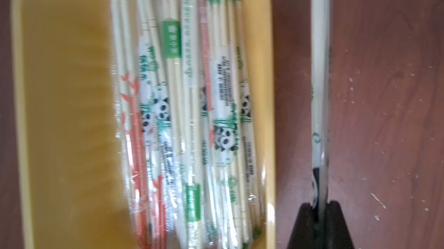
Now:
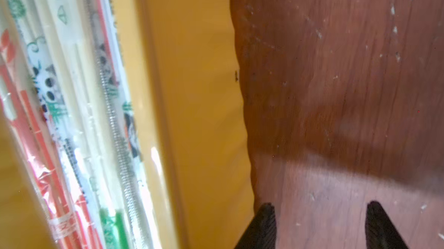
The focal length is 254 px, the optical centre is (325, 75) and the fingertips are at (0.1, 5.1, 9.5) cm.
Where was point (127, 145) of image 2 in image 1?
[208, 145]
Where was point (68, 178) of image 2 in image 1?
[152, 170]
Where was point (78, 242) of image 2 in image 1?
[148, 216]
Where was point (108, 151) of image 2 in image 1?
[198, 148]
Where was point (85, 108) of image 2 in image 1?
[188, 122]
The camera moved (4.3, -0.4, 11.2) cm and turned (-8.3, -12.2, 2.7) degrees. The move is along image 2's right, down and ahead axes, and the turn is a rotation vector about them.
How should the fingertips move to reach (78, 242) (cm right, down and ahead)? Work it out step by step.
In image 1: (148, 216)
Lens distortion: small
With the camera's turn undone = (148, 216) rotated by (8.3, 12.2, -2.7) degrees = (232, 165)
Parallax in x = 232 - 78 = 154 px
Pixels from centre = 232 - 325 = -93 px
Depth = (focal length × move right - pixels from centre × move ahead) / parallax = (254 × 4.3 - (-93) × 11.2) / 154 = (1092.2 - (-1041.6)) / 154 = 2133.8 / 154 = 13.9 cm
Right of the camera ≈ -13.6 cm
Down from the camera ≈ 8.6 cm
From the fingertips = (right, down, depth) - fingertips = (-13.6, 8.6, 13.9) - (0.1, 5.1, 9.5) = (-13.7, 3.5, 4.4) cm
Between the fingers? no
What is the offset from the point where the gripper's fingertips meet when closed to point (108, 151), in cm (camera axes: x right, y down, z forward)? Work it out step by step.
In image 1: (198, 148)
Lens distortion: small
With the camera's turn undone = (198, 148) rotated by (8.3, 12.2, -2.7) degrees = (265, 110)
Parallax in x = 265 - 108 = 157 px
Pixels from centre = 265 - 325 = -60 px
Depth = (focal length × move right - pixels from centre × move ahead) / parallax = (254 × 4.3 - (-60) × 11.2) / 157 = (1092.2 - (-672)) / 157 = 1764.2 / 157 = 11.2 cm
Right of the camera ≈ -9.6 cm
Down from the camera ≈ 3.1 cm
From the fingertips = (right, down, depth) - fingertips = (-9.6, 3.1, 11.2) - (0.1, 5.1, 9.5) = (-9.7, -2.0, 1.7) cm
Between the fingers? no
